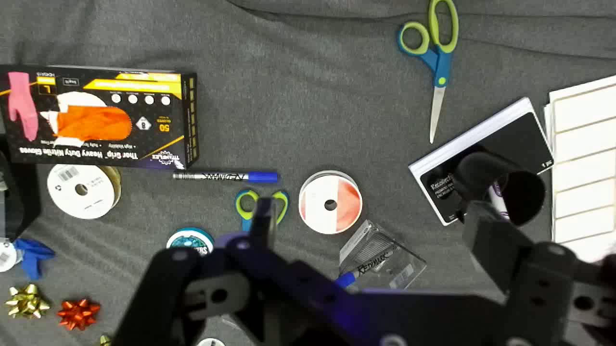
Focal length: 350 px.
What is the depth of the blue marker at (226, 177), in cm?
55.1
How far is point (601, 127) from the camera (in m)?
0.548
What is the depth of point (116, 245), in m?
0.602
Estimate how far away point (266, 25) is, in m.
0.491
